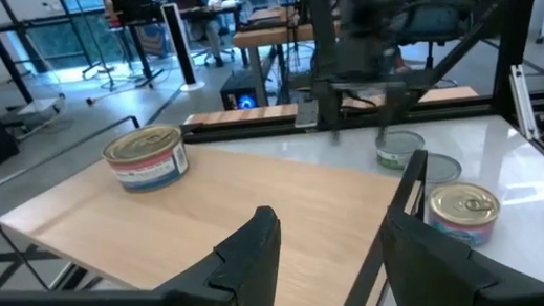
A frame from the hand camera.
Camera distance of the point at (x=12, y=157)? In meters, please.
2.84 m

depth from camera for the point at (x=46, y=80)
In meters, please.
4.08 m

Tell me how far into the scene the point at (x=92, y=268) sits, measured from the camera. In meters, please.
0.29 m

Which is nearer to us in this shot, the point at (x=16, y=99) or the point at (x=534, y=253)?
The point at (x=534, y=253)

How far away does the point at (x=534, y=65) sit from the point where this was shot? In meters, please.
2.90 m

For this image, determine the depth of the point at (x=183, y=174). In meters, please.
0.40 m

